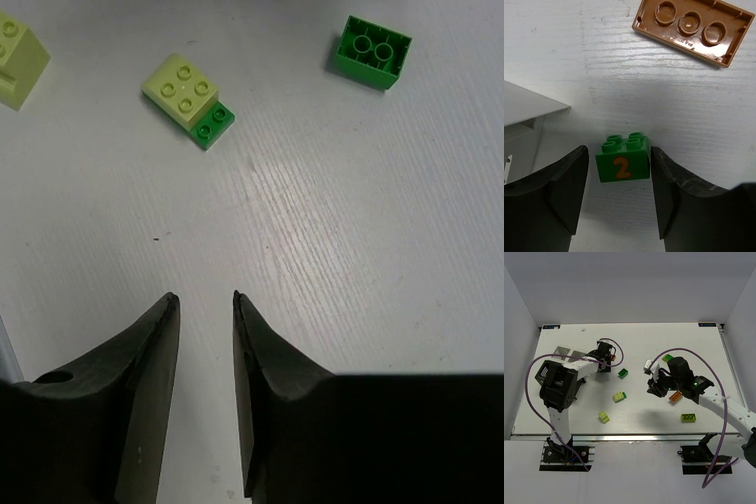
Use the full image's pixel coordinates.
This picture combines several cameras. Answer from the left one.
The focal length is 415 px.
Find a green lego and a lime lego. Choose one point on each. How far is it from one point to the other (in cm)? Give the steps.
Green lego: pixel (370, 51), depth: about 29.1 cm
Lime lego: pixel (8, 56), depth: about 26.7 cm
Gap in the image plane: about 24.5 cm
Depth gap = 29.1 - 26.7 = 2.4 cm
Distance = sqrt(gap in the image plane^2 + depth gap^2) = sqrt(24.5^2 + 2.4^2) = 24.6 cm
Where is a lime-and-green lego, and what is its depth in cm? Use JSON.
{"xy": [189, 98], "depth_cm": 27.3}
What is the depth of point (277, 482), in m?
0.060
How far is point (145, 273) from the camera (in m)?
0.298
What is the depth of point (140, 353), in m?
0.090
